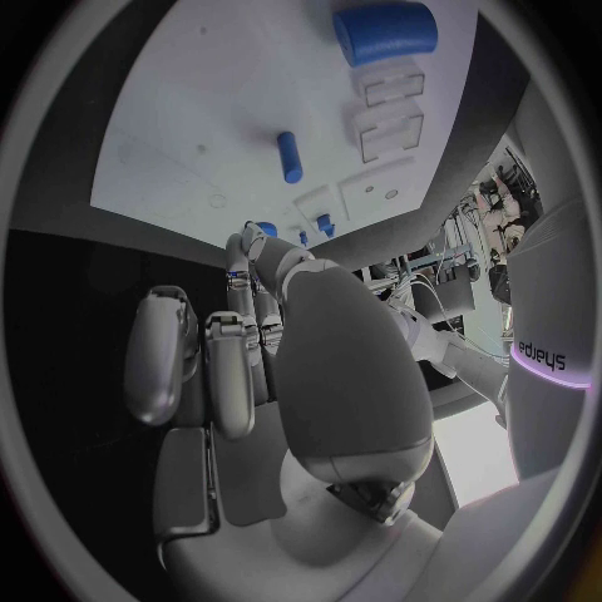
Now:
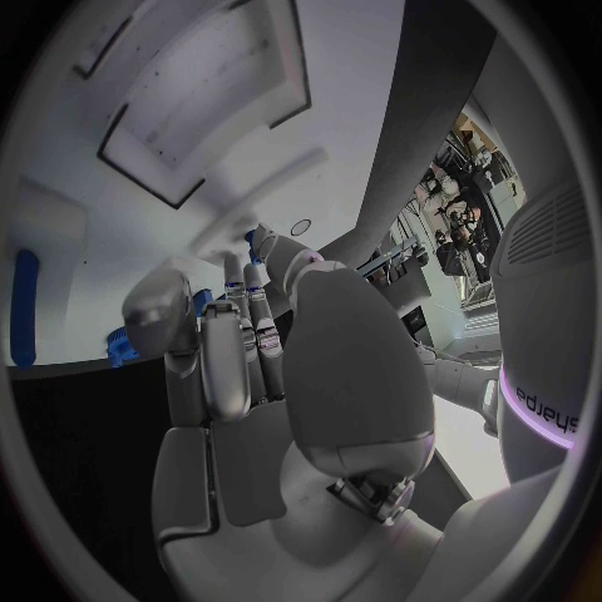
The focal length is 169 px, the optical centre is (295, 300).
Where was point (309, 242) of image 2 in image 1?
[390, 207]
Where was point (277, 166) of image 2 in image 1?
[393, 158]
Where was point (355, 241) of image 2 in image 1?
[417, 221]
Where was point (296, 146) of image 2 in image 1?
[403, 152]
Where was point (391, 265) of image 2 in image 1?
[442, 267]
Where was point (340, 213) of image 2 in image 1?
[412, 194]
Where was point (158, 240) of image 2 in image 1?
[330, 171]
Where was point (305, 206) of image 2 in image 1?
[397, 182]
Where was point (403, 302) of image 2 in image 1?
[446, 307]
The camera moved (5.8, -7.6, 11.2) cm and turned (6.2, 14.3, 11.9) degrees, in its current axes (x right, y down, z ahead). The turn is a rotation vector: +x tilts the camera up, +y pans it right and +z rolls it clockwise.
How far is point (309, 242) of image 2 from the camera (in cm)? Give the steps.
Match in image 1: (390, 207)
Lens distortion: too large to triangulate
Depth by eye: about 20.6 cm
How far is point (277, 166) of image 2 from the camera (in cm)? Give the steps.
Match in image 1: (393, 158)
Lens distortion: too large to triangulate
Depth by eye: about 9.1 cm
